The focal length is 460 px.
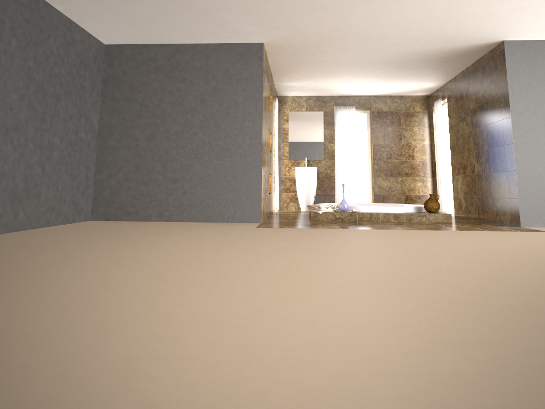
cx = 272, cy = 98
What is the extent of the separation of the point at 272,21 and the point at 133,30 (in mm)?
1880

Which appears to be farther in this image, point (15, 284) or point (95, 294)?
point (15, 284)

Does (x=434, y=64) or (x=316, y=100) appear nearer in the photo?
(x=434, y=64)

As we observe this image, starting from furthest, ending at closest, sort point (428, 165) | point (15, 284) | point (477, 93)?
point (428, 165)
point (477, 93)
point (15, 284)

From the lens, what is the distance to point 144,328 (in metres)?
1.50

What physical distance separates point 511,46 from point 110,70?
18.6ft

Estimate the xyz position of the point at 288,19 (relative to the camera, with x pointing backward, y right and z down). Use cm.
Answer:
(-569, 20, -97)

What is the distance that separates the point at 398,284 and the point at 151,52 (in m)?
5.26

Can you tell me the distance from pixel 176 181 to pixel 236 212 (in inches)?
36.3

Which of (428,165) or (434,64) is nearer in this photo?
(434,64)

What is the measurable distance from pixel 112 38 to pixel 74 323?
542 centimetres

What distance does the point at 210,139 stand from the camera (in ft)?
20.9

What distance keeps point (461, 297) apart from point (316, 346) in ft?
3.09

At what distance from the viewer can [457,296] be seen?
199 centimetres

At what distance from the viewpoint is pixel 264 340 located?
1389 mm

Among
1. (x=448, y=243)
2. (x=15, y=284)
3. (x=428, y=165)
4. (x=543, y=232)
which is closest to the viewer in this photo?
(x=15, y=284)

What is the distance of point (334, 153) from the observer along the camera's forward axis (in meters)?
10.0

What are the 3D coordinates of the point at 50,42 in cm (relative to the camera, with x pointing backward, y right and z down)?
(-528, -254, -64)

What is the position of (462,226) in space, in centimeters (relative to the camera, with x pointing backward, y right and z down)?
(-595, 246, 165)

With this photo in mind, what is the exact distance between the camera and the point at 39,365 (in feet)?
3.87

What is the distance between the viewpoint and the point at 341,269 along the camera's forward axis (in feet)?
8.63

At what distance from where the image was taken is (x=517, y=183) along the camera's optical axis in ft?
19.7

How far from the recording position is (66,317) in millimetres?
1611
